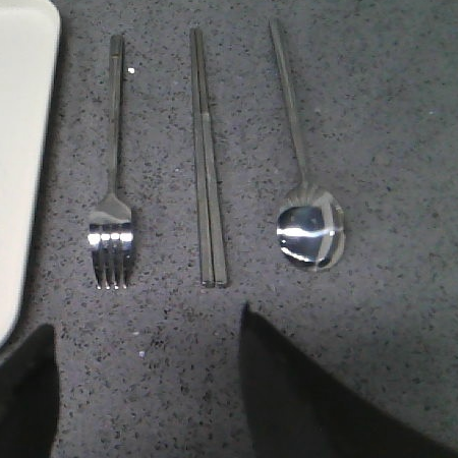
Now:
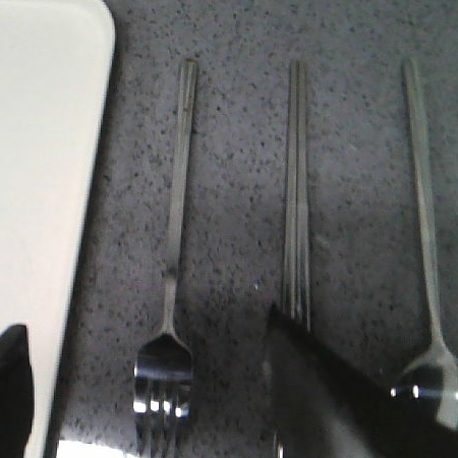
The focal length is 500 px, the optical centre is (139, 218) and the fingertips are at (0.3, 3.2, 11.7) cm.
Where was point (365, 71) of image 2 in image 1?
[243, 31]
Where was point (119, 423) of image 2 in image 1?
[81, 270]
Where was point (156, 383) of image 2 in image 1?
[105, 227]
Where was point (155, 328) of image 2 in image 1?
[103, 200]
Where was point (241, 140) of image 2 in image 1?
[159, 82]
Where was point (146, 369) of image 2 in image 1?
[97, 220]
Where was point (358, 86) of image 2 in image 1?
[239, 40]
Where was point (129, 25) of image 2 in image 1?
[72, 20]
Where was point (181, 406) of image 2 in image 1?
[126, 241]
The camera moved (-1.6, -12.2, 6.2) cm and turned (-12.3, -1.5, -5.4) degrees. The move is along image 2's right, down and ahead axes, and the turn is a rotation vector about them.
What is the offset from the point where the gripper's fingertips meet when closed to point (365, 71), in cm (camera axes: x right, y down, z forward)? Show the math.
Same point in image 1: (243, 31)
Lens distortion: small
With the camera's turn undone = (243, 31) rotated by (12.3, 1.5, 5.4) degrees = (294, -93)
Shift in y = -93 - 71 = -164 px
Pixels from centre = -93 - 218 = -311 px
Depth = (focal length * move down - pixels from centre * move ahead) / shift = (500 * (-12.2) - (-311) * 6.2) / (-164) = (-6100 - (-1928.2)) / (-164) = -4171.8 / (-164) = 25.4 cm
Right of the camera = (x - centre x) * depth / focal length = (365 - 139) * 25.4 / 500 = 11.5 cm
Down from the camera = (y - centre y) * depth / focal length = (71 - 218) * 25.4 / 500 = -7.5 cm
Offset = (right, down, depth) - fingertips = (11.5, -7.5, 25.4) - (0.3, 3.2, 11.7) = (11.2, -10.7, 13.7) cm
Between the fingers? no
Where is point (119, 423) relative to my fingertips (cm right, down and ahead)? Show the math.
Same point in image 1: (81, 270)
Lens distortion: small
With the camera's turn undone = (81, 270) rotated by (12.3, 1.5, 5.4) degrees = (95, 157)
Shift in y = 157 - 423 = -266 px
Pixels from centre = 157 - 218 = -61 px
Depth = (focal length * move down - pixels from centre * move ahead) / shift = (500 * (-12.2) - (-61) * 6.2) / (-266) = (-6100 - (-378.2)) / (-266) = -5721.8 / (-266) = 21.5 cm
Right of the camera = (x - centre x) * depth / focal length = (119 - 139) * 21.5 / 500 = -0.9 cm
Down from the camera = (y - centre y) * depth / focal length = (423 - 218) * 21.5 / 500 = 8.8 cm
Offset = (right, down, depth) - fingertips = (-0.9, 8.8, 21.5) - (0.3, 3.2, 11.7) = (-1.2, 5.6, 9.8) cm
Between the fingers? no
